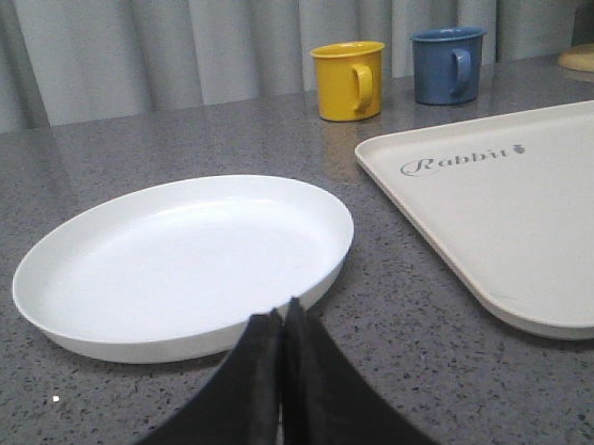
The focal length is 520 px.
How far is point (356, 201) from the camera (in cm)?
36.9
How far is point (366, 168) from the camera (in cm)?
39.2
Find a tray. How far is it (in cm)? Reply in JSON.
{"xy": [516, 196], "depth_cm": 33.9}
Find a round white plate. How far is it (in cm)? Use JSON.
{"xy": [155, 276], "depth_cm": 30.4}
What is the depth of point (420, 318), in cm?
24.2
